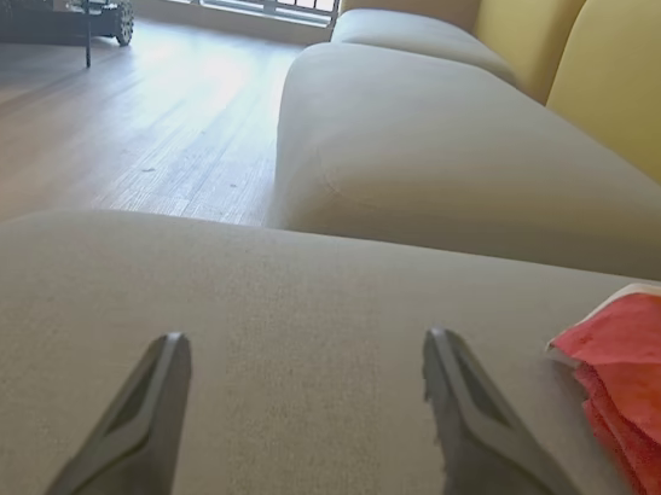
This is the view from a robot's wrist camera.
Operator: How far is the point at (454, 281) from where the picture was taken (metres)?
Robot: 0.445
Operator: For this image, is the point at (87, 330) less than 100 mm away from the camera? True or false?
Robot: False
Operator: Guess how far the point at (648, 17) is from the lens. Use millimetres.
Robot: 1253
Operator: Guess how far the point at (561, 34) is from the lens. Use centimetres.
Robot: 177.6
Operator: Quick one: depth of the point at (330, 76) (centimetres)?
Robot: 122.2
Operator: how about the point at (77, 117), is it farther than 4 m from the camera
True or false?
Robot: False
